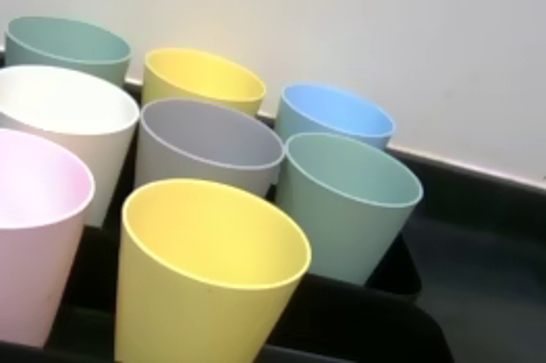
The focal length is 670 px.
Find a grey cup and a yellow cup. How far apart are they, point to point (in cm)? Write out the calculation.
Grey cup: at (189, 123), depth ≈ 40.4 cm
Yellow cup: at (216, 252), depth ≈ 32.8 cm
Difference across the image ≈ 8.2 cm
Depth difference = 40.4 - 32.8 = 7.6 cm
Total distance = sqrt(difference across the image^2 + depth difference^2) = sqrt(8.2^2 + 7.6^2) = 11.2 cm
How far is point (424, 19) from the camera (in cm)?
55.8
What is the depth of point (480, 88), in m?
0.590
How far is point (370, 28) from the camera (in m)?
0.561
